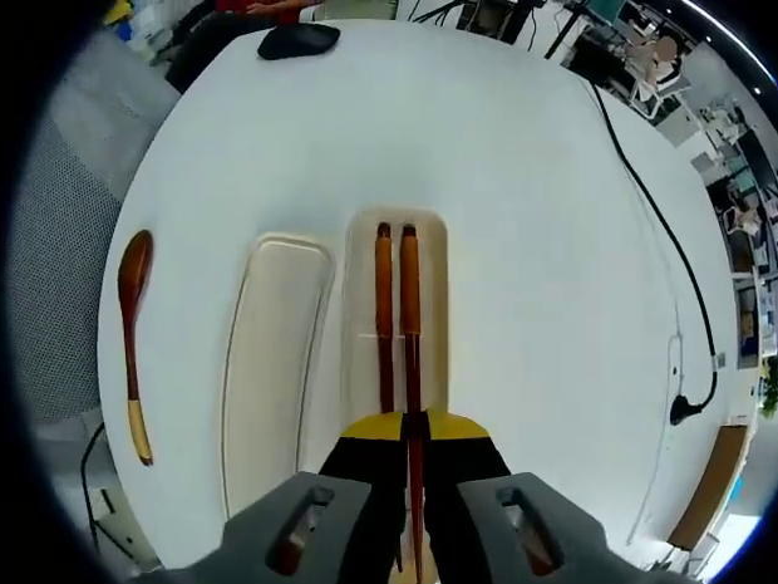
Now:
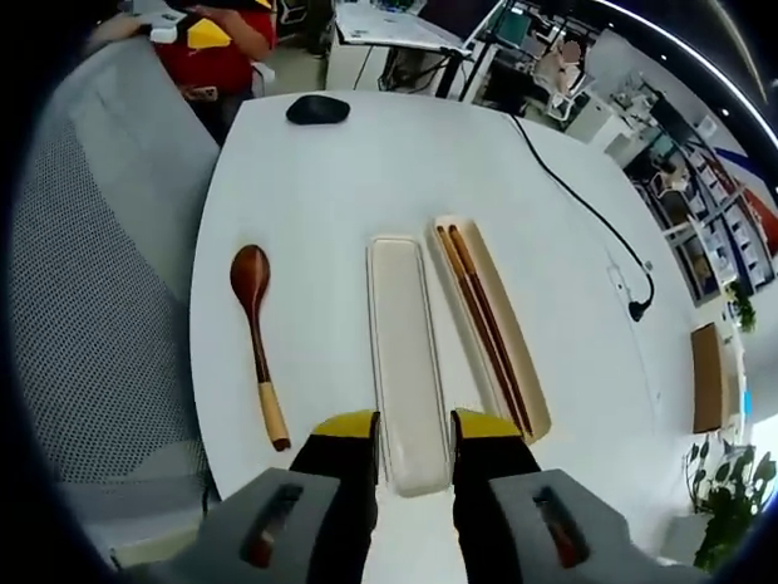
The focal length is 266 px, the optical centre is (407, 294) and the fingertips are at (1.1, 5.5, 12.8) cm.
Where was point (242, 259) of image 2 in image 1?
[130, 253]
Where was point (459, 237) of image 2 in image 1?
[415, 249]
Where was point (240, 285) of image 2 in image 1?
[123, 288]
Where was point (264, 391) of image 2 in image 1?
[132, 409]
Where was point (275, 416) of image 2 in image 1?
[140, 435]
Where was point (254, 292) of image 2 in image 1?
[132, 298]
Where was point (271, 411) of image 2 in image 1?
[137, 430]
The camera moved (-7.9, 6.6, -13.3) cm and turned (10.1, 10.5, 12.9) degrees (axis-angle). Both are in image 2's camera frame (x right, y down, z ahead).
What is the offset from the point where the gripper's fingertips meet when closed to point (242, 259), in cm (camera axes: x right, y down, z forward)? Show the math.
Match in image 1: (130, 253)
Lens distortion: too large to triangulate
Depth by eye ≈ 20.6 cm
Right of the camera ≈ -15.0 cm
Down from the camera ≈ -3.2 cm
Offset = (right, down, depth) - fingertips = (-15.0, -3.2, 20.6) - (1.1, 5.5, 12.8) = (-16.1, -8.7, 7.8) cm
Would closing now pinch that exact spot? no
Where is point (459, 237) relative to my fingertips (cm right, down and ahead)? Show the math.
Match in image 1: (415, 249)
Lens distortion: small
With the camera's turn undone = (415, 249) rotated by (-10.1, -10.5, -12.9) degrees = (361, 301)
Parallax in x = 361 - 459 = -98 px
Pixels from centre = 361 - 407 = -46 px
Depth = (focal length × move right - pixels from centre × move ahead) / parallax = (266 × (-7.9) - (-46) × (-13.3)) / (-98) = (-2101.4 - 611.8) / (-98) = -2713.2 / (-98) = 27.7 cm
Right of the camera ≈ 5.6 cm
Down from the camera ≈ -6.1 cm
Offset = (right, down, depth) - fingertips = (5.6, -6.1, 27.7) - (1.1, 5.5, 12.8) = (4.5, -11.6, 14.9) cm
Would closing now pinch that exact spot? no
